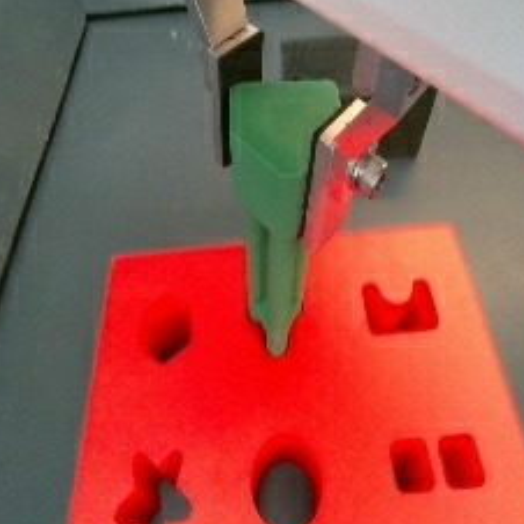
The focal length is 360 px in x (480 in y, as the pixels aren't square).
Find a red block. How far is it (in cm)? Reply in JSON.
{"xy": [397, 406], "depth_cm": 19.1}
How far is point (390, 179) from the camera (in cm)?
32.6
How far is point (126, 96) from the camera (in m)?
0.409
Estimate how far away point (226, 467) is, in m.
0.184
